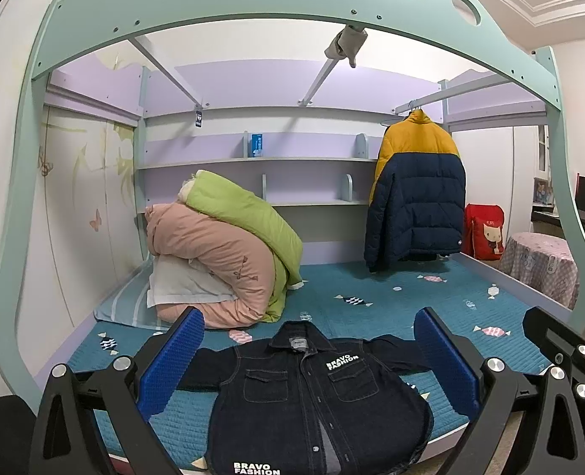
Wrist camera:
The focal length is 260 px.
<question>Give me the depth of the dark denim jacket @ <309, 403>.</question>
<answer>Approx. 0.56m.</answer>
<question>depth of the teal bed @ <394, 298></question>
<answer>Approx. 1.12m.</answer>
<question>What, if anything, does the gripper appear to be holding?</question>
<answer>Nothing</answer>
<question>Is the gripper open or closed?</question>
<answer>Open</answer>
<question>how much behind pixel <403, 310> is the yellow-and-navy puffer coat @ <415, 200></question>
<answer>Approx. 0.20m.</answer>
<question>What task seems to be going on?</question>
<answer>Handling clothes, perhaps folding or hanging them</answer>
